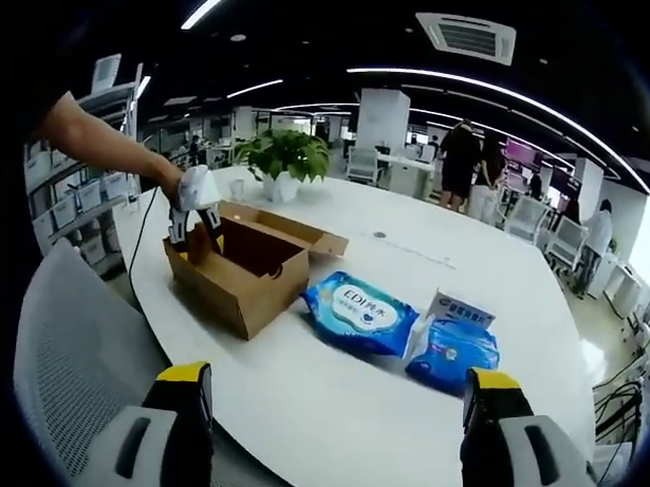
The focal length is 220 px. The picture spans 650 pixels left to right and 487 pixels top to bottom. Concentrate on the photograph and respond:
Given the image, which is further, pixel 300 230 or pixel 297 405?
pixel 300 230

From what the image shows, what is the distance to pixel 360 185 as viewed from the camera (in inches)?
49.94

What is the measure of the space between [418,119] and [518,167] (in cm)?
388.5

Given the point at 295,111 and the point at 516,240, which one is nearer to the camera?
the point at 516,240

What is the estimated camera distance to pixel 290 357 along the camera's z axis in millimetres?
282

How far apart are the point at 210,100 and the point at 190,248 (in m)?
6.948

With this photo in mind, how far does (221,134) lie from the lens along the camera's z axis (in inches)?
219.79

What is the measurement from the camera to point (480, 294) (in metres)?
0.423

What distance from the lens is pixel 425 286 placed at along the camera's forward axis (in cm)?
44.4

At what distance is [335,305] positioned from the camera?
0.338 metres

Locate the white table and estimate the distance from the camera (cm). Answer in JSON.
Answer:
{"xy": [307, 405], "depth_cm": 21.8}

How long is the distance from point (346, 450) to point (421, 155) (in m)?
5.803

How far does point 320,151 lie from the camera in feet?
2.727

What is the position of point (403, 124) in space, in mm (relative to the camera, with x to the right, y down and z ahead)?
(1983, -3195, 5025)

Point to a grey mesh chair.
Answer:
(74, 341)

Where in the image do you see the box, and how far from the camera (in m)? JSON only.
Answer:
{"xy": [243, 278], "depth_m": 0.431}

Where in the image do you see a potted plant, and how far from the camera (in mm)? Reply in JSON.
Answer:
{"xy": [280, 162], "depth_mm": 737}

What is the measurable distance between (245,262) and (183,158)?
19.712ft

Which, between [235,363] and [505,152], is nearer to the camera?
[235,363]

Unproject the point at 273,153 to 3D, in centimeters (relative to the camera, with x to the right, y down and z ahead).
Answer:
(-18.9, -32.7, 75.0)

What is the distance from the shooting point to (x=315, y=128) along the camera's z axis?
227.40 inches
